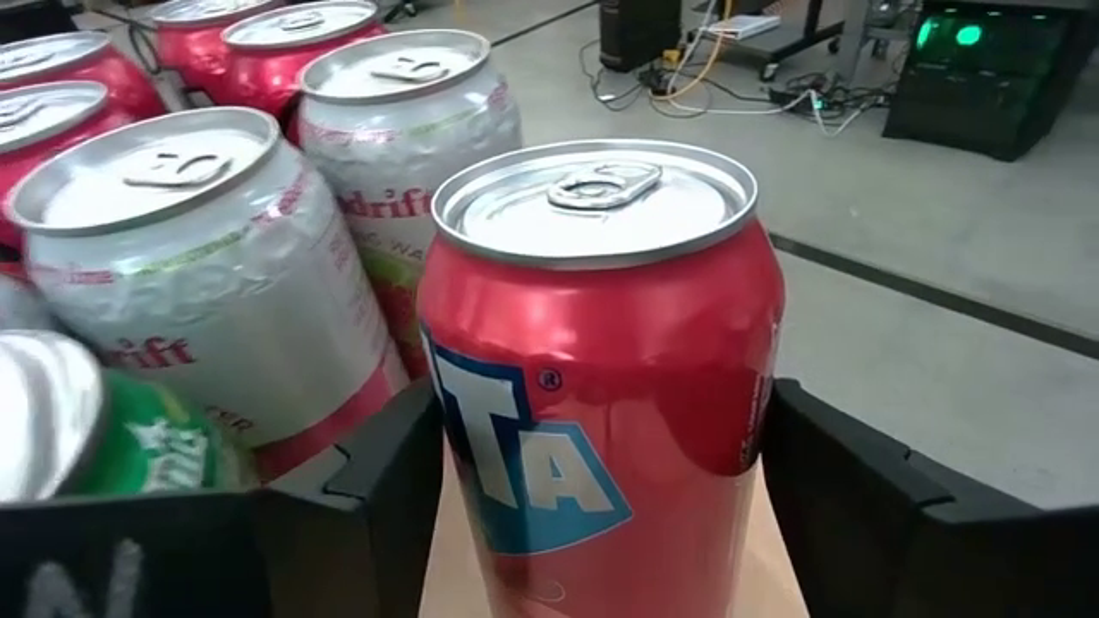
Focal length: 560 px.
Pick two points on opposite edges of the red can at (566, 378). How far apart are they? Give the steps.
Actual size ≈ 5.4 cm
Endpoints: (433, 378), (771, 378)
Size in the image = 771 - 433 = 338 px
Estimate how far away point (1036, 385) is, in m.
1.22
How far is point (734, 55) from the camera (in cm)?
278.4
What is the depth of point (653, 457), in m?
0.08
